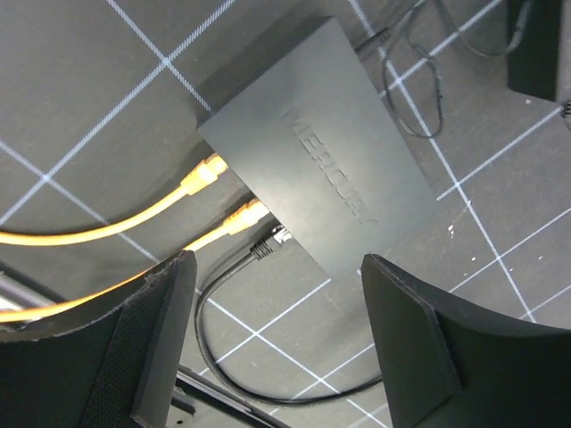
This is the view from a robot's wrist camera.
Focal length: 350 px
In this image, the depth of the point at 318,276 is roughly 30.2cm.
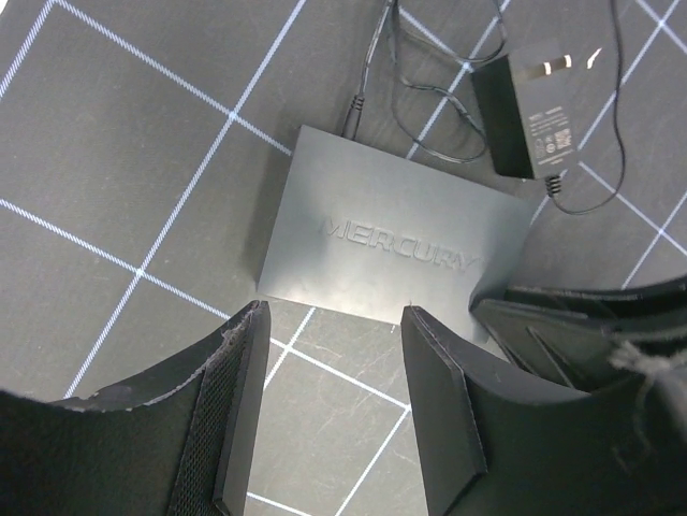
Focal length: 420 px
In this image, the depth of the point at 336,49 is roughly 24.8cm.
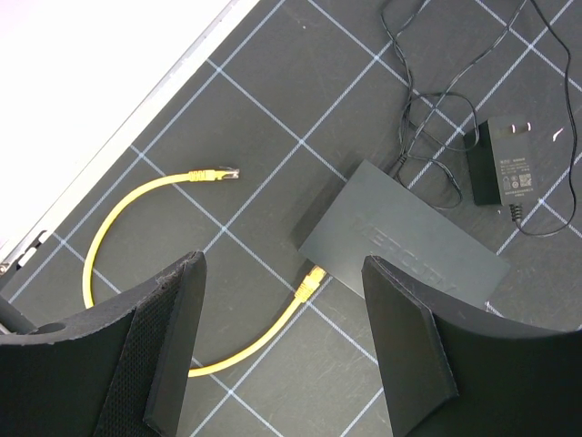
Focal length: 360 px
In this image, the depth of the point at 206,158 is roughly 33.1cm.
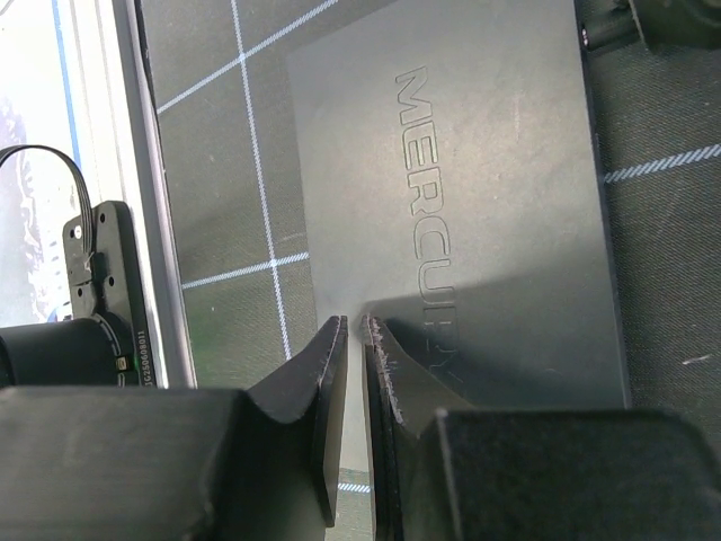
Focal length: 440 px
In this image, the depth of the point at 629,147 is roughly 13.1cm.
